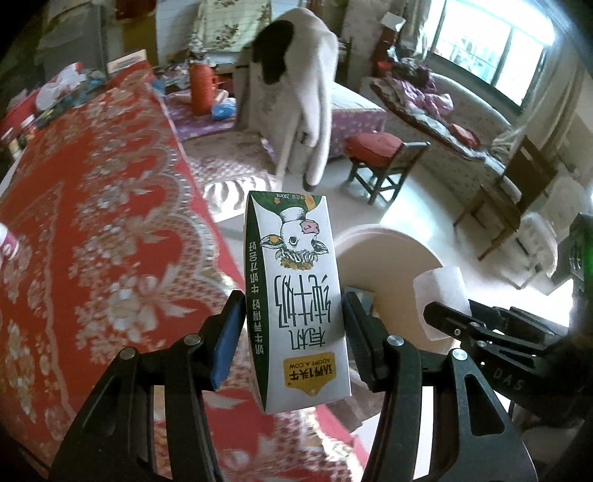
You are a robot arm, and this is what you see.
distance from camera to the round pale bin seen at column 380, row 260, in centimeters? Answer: approx. 42.4 cm
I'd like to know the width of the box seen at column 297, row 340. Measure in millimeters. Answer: approx. 46 mm
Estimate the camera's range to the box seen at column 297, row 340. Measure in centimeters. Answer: approx. 10.0 cm
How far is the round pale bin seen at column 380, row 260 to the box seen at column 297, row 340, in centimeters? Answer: approx. 36.4 cm
